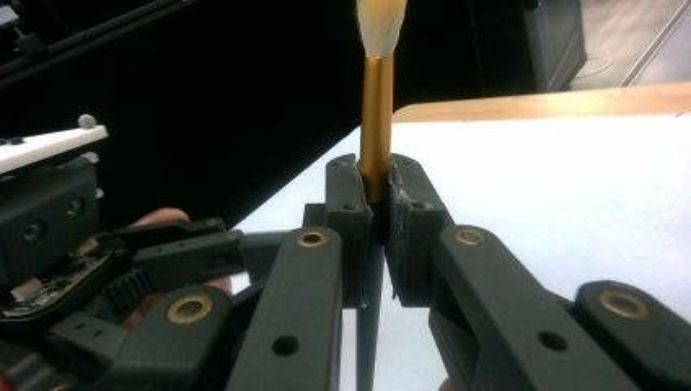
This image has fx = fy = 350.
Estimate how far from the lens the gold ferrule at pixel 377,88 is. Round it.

approx. 10 centimetres

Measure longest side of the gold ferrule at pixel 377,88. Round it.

approx. 4 centimetres

